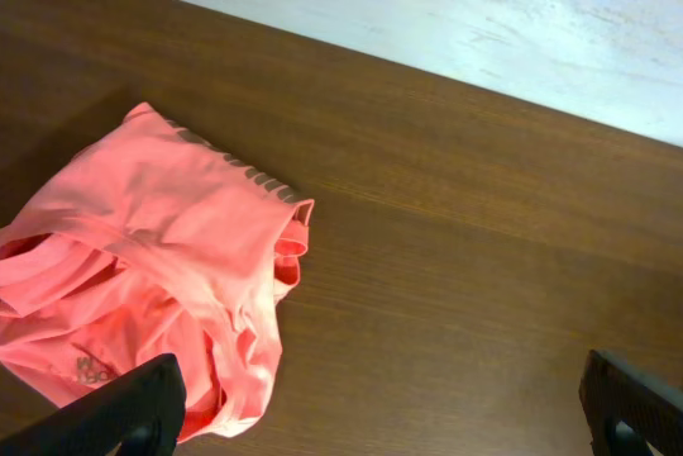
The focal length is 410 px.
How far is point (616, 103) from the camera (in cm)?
41.3
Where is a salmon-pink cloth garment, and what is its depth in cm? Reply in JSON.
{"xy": [138, 267], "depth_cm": 28.1}
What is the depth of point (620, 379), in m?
0.08
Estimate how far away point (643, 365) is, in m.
0.42
